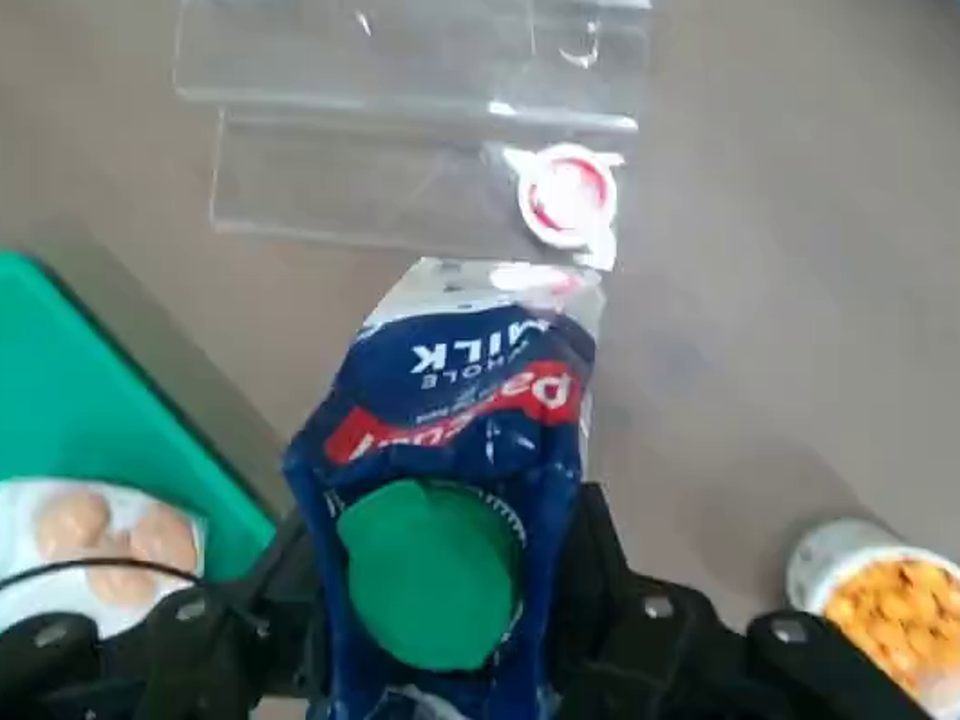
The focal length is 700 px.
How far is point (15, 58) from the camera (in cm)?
53.3
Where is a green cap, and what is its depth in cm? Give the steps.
Position in the image: (431, 549)
Edge pixels: (348, 575), (516, 575)
Apparent size = 516 − 348 = 168 px
True size ≈ 2.4 cm
Depth = focal length × true size ÷ apparent size = 700 × 2.4 ÷ 168 = 10.0 cm
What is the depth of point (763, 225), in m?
0.49
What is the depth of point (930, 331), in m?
0.48
